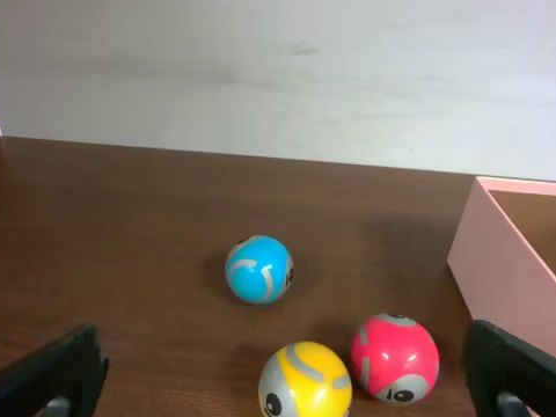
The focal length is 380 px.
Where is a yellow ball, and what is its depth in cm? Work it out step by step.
Pixel: (305, 389)
Edges: (261, 379), (349, 379)
Apparent span = 349 - 261 = 88 px
Actual span ≈ 5.5 cm
Depth = focal length * actual span / apparent span = 380 * 5.5 / 88 = 23.8 cm
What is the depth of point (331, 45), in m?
0.550
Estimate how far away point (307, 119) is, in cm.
60.8
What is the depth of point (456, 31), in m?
0.524
